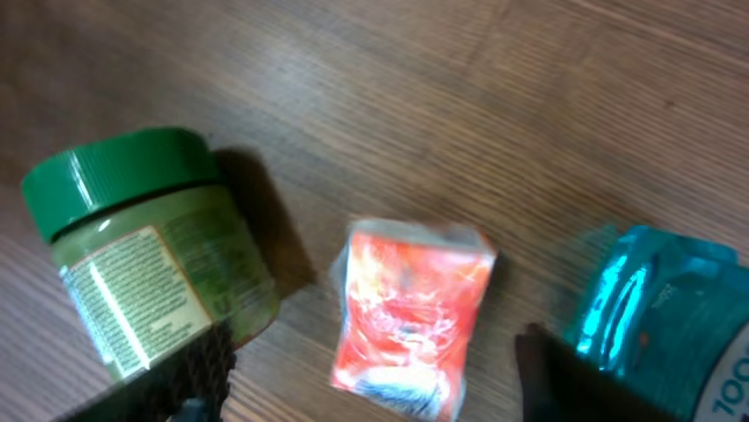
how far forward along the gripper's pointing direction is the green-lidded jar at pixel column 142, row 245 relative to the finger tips ~3.5 cm
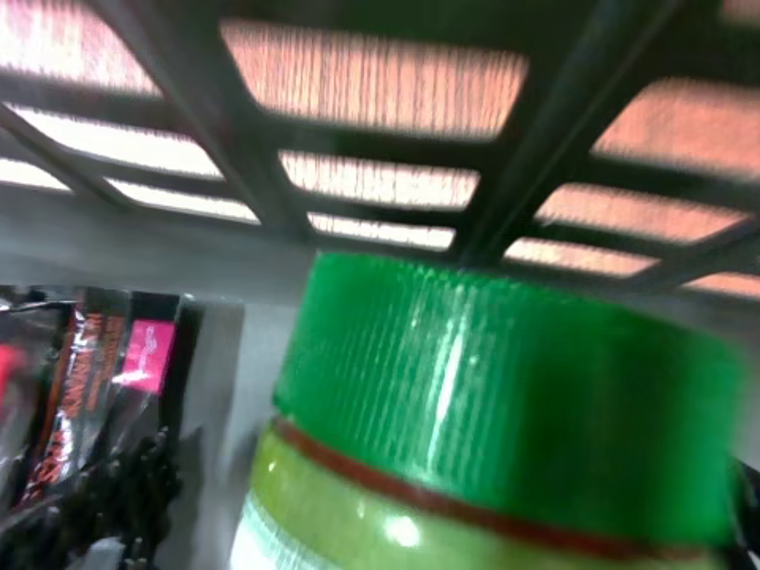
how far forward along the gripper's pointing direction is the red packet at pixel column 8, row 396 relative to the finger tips ~0.9 cm
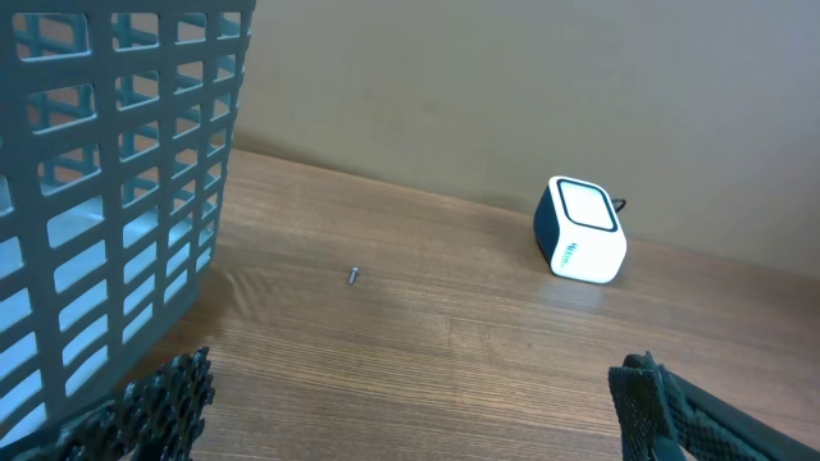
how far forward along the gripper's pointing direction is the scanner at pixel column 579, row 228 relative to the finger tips ~37.3 cm
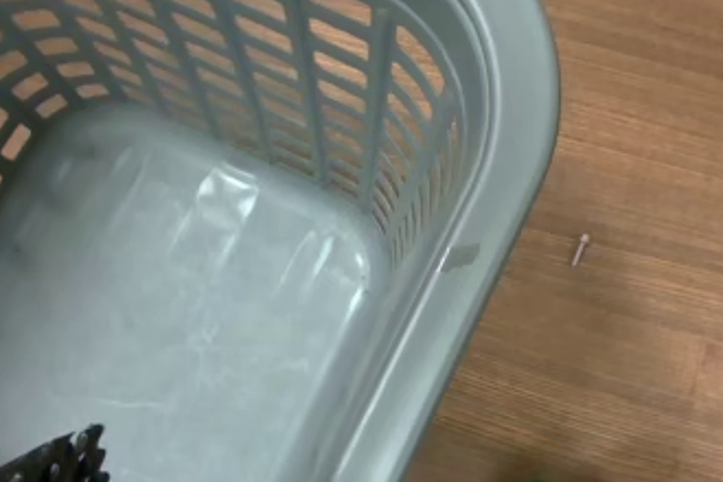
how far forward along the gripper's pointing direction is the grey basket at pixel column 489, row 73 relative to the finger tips ~11.7 cm
